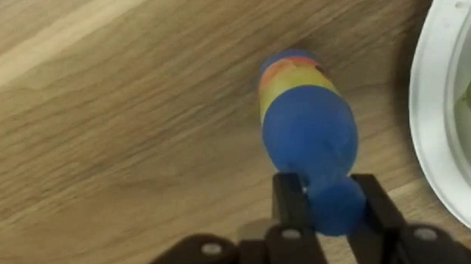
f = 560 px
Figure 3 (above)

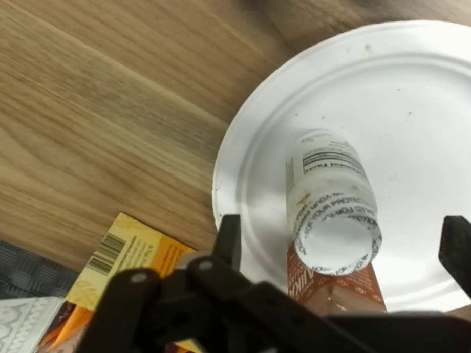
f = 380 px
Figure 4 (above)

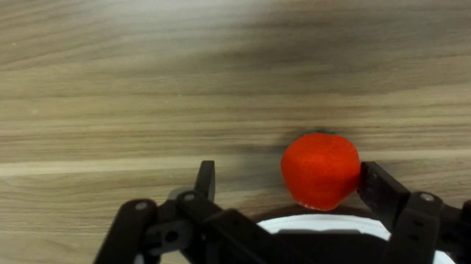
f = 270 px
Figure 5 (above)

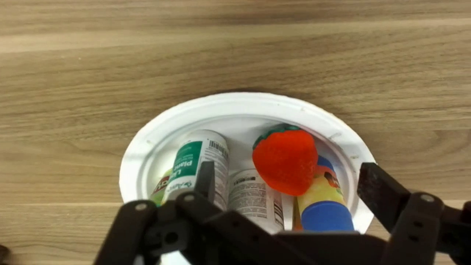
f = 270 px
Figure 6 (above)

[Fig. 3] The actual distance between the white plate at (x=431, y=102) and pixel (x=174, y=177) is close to 13.5 centimeters.
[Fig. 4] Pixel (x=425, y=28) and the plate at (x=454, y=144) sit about 8.3 centimeters from each other.
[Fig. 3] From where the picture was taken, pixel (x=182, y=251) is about 11.9 centimeters away.
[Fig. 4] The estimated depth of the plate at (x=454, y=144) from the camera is 22.4 centimeters.
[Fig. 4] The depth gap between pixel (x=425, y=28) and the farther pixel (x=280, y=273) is 9.7 centimeters.
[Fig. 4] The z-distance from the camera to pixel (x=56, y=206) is 27.9 centimeters.
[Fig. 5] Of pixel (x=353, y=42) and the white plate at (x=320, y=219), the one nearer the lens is pixel (x=353, y=42).
